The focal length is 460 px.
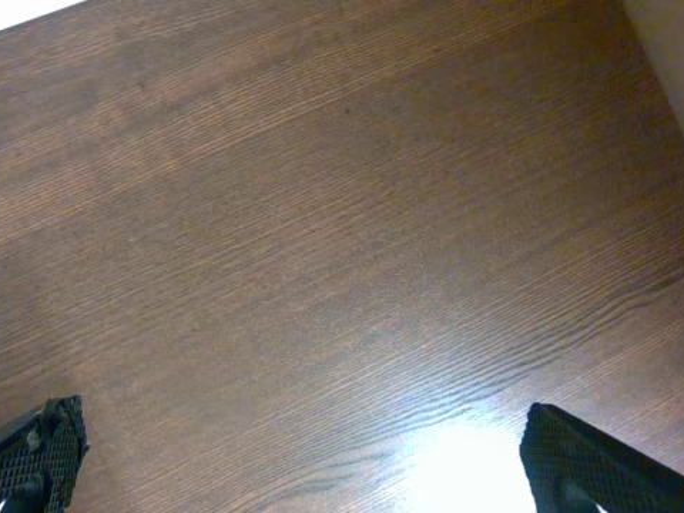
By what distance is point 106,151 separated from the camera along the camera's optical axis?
340 millimetres

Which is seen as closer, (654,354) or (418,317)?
(418,317)

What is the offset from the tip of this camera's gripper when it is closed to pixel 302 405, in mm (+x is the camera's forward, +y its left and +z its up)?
(260, 22, -80)

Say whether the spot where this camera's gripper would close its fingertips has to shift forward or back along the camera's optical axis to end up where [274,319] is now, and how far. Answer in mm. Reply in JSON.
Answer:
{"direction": "forward", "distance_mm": 261}

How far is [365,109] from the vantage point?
385mm

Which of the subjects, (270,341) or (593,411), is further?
(593,411)

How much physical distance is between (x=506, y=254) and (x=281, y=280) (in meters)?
0.19

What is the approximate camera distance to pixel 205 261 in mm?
348

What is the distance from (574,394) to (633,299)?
97 mm

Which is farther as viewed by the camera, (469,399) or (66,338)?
(469,399)

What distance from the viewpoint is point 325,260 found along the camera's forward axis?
367mm

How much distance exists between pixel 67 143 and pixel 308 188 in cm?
18.9

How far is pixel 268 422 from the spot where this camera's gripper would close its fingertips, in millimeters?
274

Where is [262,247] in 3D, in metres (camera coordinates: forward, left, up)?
(0.358, 0.063, 0.007)

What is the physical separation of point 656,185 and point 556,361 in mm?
183

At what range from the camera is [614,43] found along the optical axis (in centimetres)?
43.7

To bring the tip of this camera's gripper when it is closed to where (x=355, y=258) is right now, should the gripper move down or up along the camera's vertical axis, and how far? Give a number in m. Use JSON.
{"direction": "up", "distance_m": 0.033}

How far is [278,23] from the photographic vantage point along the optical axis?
1.233 feet

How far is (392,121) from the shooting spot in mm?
388

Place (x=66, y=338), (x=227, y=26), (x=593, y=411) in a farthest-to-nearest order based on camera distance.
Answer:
(x=593, y=411) → (x=227, y=26) → (x=66, y=338)

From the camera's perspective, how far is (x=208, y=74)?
1.183 ft

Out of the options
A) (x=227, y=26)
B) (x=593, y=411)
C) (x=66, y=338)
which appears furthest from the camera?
(x=593, y=411)

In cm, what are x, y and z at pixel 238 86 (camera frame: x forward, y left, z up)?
(36.5, 8.4, 13.7)

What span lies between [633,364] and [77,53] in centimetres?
52.2

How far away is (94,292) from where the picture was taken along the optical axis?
1.082 feet

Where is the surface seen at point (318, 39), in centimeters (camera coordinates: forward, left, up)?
(38.1, 2.0, 18.0)

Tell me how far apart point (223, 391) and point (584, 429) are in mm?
301
